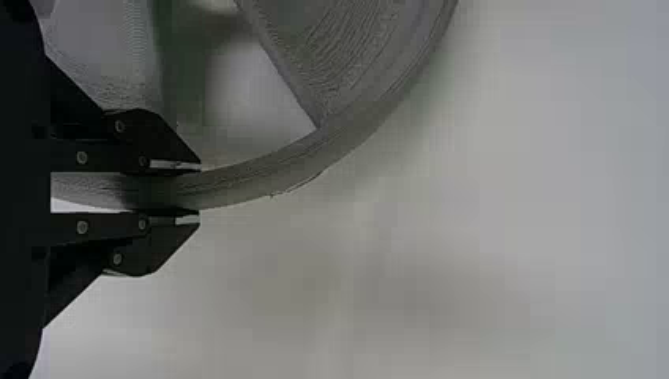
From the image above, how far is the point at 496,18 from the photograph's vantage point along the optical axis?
0.741 ft

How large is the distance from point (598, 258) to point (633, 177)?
0.201 feet

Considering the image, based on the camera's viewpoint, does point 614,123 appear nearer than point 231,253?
No

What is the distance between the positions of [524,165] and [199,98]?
208mm

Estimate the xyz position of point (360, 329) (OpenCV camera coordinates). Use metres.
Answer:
(0.016, 0.087, 0.217)

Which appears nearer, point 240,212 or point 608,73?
point 240,212

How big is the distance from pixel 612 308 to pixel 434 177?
157 mm

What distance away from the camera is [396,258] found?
0.719 feet

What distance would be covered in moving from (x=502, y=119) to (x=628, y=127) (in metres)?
0.092

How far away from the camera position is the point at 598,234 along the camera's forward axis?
0.761 feet

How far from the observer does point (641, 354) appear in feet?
0.772

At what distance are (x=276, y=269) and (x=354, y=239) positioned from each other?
0.170 ft

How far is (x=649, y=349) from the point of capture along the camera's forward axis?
0.774ft

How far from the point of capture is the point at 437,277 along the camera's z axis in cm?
22.2

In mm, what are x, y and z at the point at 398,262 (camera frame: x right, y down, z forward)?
(40, 45, 219)

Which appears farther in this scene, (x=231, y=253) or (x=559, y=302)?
(x=559, y=302)

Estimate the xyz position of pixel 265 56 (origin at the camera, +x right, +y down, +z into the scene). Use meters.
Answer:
(-0.039, -0.076, 0.189)

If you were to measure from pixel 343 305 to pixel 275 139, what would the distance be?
0.111 metres

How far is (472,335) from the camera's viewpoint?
224mm

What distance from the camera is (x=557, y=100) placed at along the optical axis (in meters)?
0.229

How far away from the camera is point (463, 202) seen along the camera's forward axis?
22.3 cm
